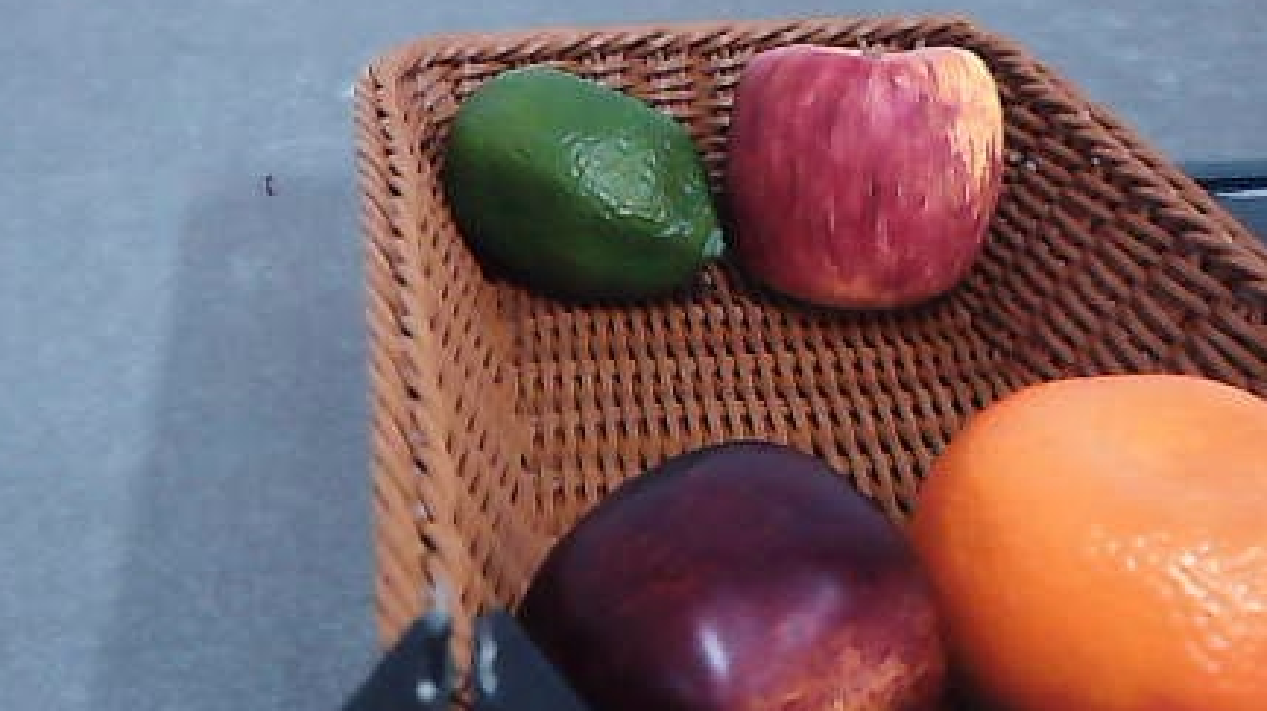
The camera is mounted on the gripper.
Please report the distance between the lens and the green avocado at (580, 182). Tell me briefly.
Answer: Somewhere near 34.6 cm.
What is the real-world size of the green avocado at (580, 182) at its longest? Answer in a sentence.
Answer: I'd say 8.3 cm.
Planning a pinch grasp on the green avocado at (580, 182): how wide is it? Tell me briefly.
Answer: Somewhere near 5.9 cm.
What's the camera's distance to the dark red apple at (741, 618)? Tell me briefly.
Answer: About 19.6 cm from the camera.
